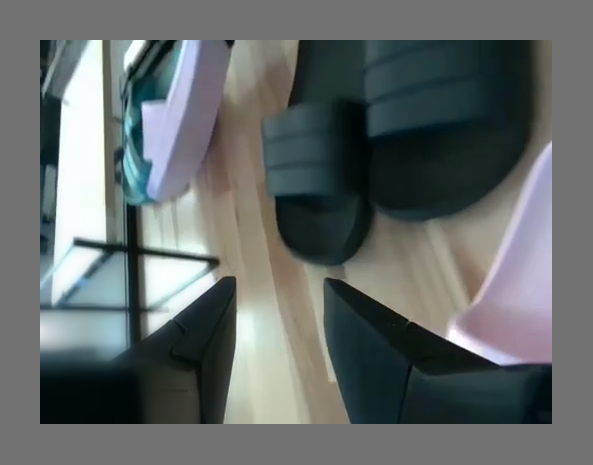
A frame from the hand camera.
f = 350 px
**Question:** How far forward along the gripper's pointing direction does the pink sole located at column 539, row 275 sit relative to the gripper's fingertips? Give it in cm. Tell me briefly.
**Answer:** Something like 8 centimeters.

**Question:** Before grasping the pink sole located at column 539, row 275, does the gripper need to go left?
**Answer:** No

